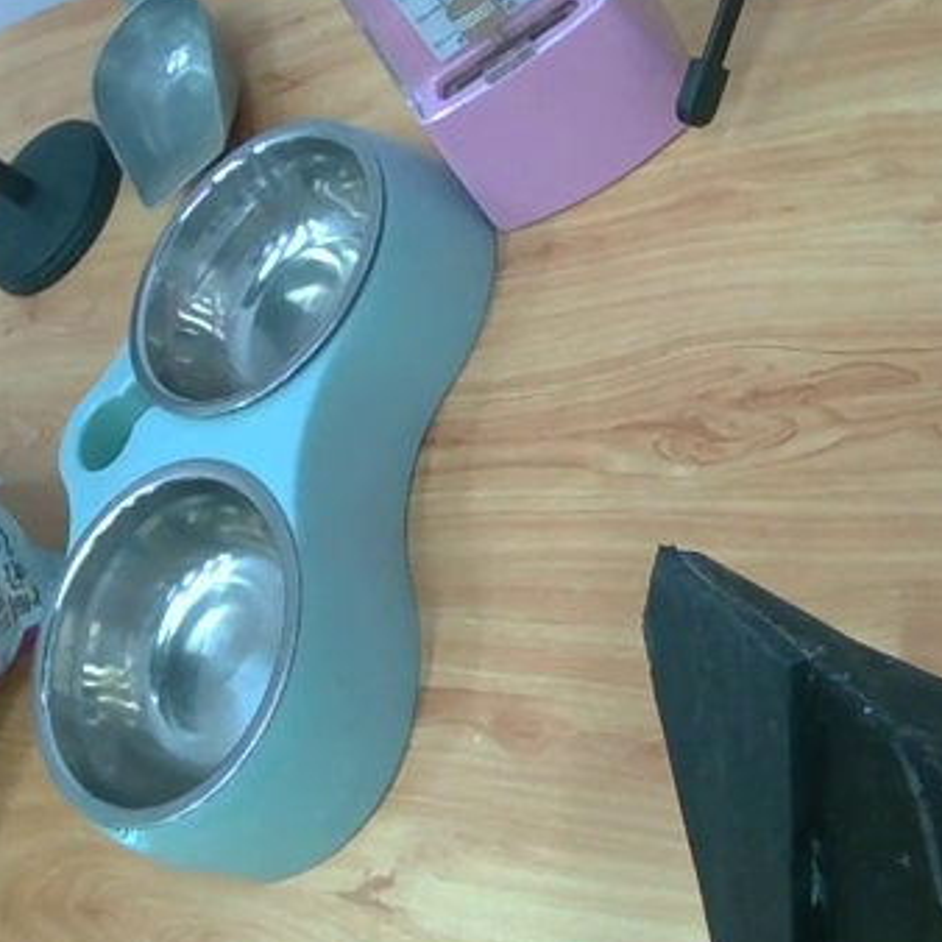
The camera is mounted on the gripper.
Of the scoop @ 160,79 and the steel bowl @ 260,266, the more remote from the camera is the scoop.
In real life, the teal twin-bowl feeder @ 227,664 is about 28.5cm long.
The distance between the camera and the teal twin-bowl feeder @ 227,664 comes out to 46.6cm.
